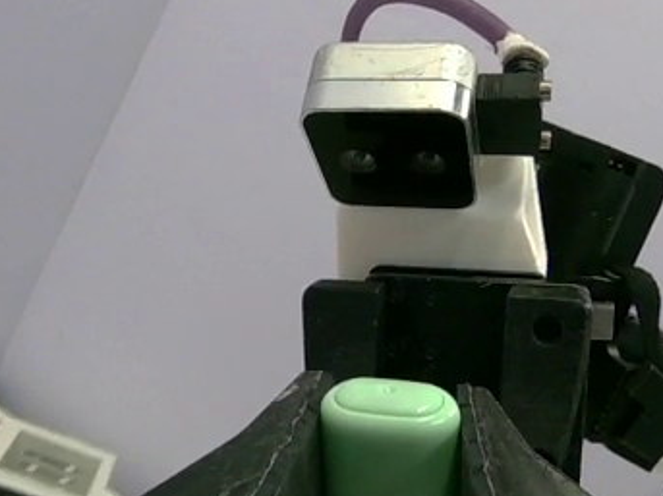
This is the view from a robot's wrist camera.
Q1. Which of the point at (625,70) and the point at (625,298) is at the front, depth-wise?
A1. The closer one is the point at (625,298).

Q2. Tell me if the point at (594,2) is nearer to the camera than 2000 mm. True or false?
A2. true

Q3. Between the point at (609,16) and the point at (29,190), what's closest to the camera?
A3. The point at (609,16).

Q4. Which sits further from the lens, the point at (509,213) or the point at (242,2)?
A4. The point at (242,2) is farther.

